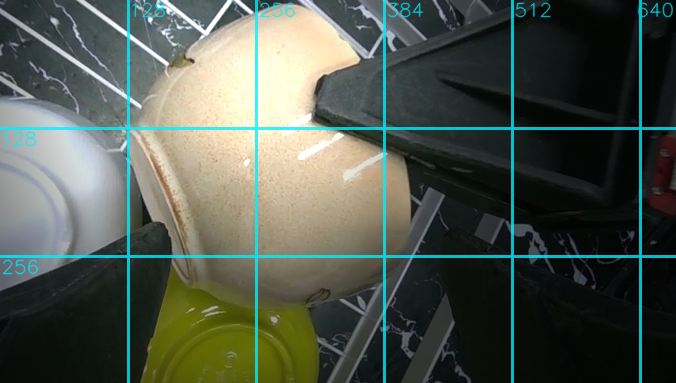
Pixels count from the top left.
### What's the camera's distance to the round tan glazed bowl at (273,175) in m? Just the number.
0.125

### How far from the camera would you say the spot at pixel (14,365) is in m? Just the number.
0.068

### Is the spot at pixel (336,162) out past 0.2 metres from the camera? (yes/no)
no

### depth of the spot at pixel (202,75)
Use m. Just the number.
0.127

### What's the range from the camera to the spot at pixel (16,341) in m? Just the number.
0.069

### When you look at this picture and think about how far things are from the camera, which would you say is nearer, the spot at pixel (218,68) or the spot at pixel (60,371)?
spot at pixel (60,371)

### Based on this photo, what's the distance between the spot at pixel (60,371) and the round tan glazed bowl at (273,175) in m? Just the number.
0.067

